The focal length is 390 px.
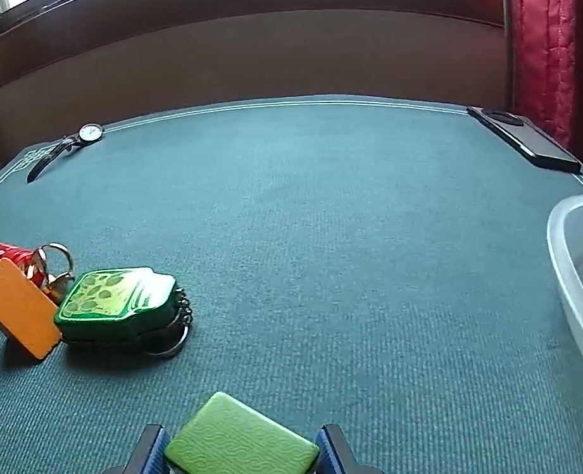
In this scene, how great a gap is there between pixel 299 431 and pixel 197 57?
2.108 feet

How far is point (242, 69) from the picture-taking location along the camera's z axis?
63.0 centimetres

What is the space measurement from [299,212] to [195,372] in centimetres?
13.1

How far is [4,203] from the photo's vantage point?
1.156 ft

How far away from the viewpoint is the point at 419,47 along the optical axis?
59.1 cm

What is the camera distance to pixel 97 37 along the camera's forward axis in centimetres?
58.8

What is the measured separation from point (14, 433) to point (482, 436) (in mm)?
208

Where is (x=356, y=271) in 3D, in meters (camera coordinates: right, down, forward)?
(0.034, 0.018, 0.207)

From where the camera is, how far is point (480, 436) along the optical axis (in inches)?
4.99

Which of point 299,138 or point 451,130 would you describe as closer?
point 299,138

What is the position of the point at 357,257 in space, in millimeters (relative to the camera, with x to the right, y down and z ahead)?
(37, 10, 216)

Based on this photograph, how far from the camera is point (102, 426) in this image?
0.446 ft

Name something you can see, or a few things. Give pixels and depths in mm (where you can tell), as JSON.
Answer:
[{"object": "dark phone", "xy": [525, 137], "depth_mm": 383}, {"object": "clear bowl", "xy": [578, 266]}, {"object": "green block", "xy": [241, 458], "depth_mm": 94}]

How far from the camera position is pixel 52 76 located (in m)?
0.620

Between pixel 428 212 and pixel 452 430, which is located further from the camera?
pixel 428 212

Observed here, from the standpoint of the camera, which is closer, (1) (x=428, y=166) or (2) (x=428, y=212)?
(2) (x=428, y=212)

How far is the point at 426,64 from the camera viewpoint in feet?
1.983

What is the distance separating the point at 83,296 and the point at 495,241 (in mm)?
244
